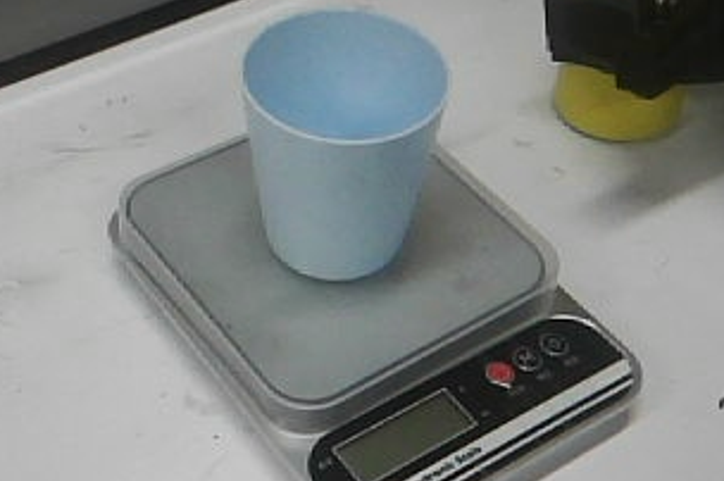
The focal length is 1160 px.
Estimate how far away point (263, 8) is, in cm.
64.8
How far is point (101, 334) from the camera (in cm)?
49.4
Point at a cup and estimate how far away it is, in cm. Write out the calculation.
Location: (344, 89)
Edges: (345, 10), (345, 279)
Size in pixels = 279 − 10 = 269 px
Real size ≈ 10.1 cm
Distance = focal length × real size ÷ size in pixels = 1160 × 10.1 ÷ 269 = 43.6 cm
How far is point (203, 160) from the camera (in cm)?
50.8
